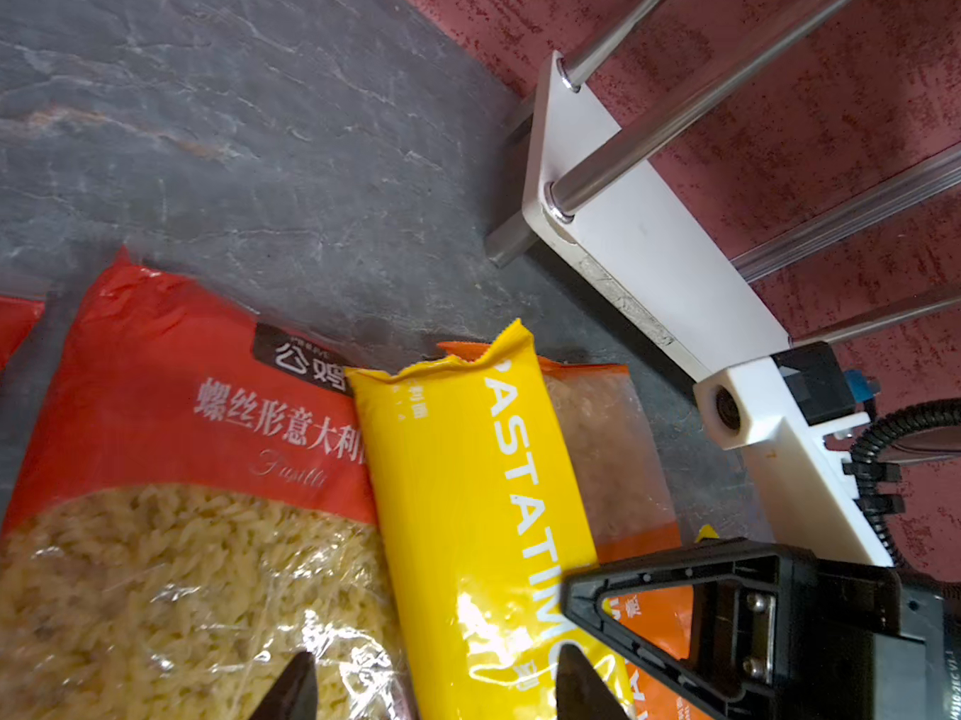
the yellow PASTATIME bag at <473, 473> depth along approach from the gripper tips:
10.1 centimetres.
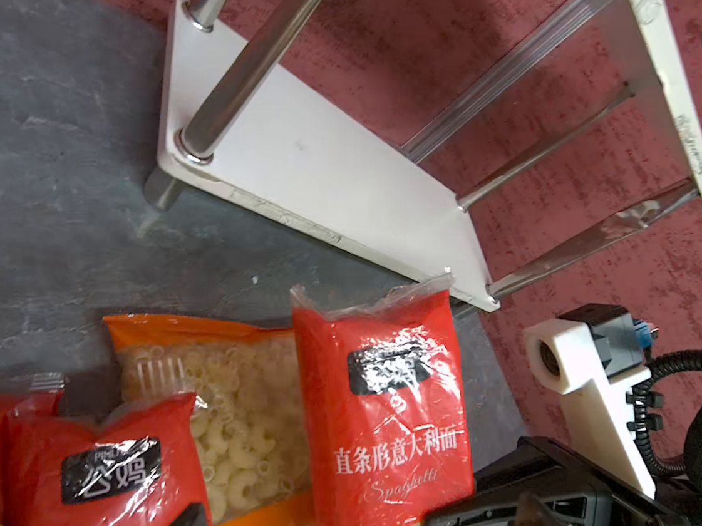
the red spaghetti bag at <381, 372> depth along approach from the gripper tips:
10.0 centimetres.
